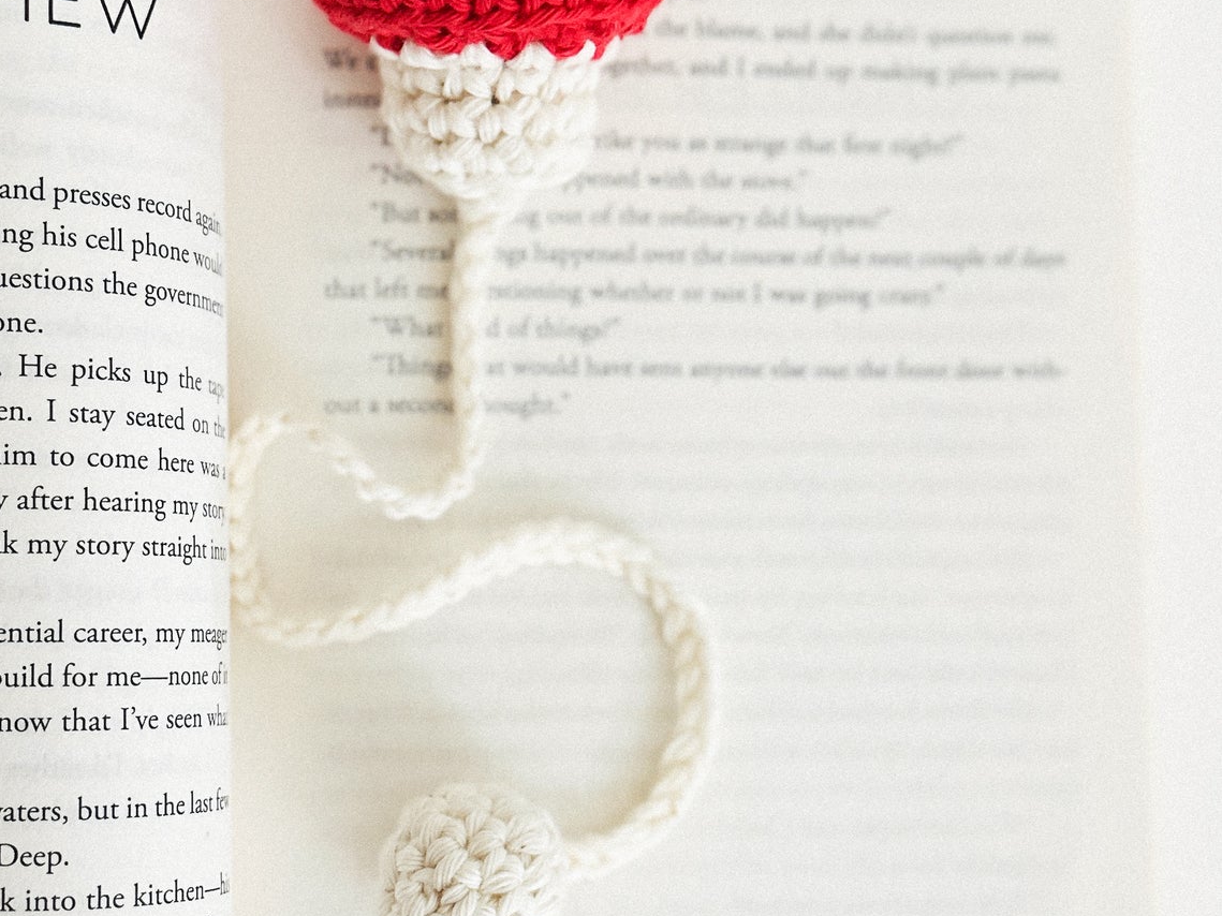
- Let me check the distance from the white crochet ball at (x=472, y=881) to the crochet chain cord at (x=473, y=578). No need to be exact.
- It's about 39 millimetres.
- So how far is the spot at pixel (x=500, y=307) from the spot at pixel (x=1178, y=832)? No need to be exact.
- roughly 120 millimetres
- distance from camera to the crochet chain cord? No need to be exact.
- Around 246 millimetres.
- Find out if the spot at pixel (x=715, y=508) is farther than 140 millimetres from the camera
- yes
- I want to know how far the white crochet ball is from the camera. No need to be exact.
- Around 230 millimetres.
- How far are the spot at pixel (x=715, y=508) and the spot at pixel (x=1039, y=786) from each other? No need to be exact.
- I'd say 58 millimetres.
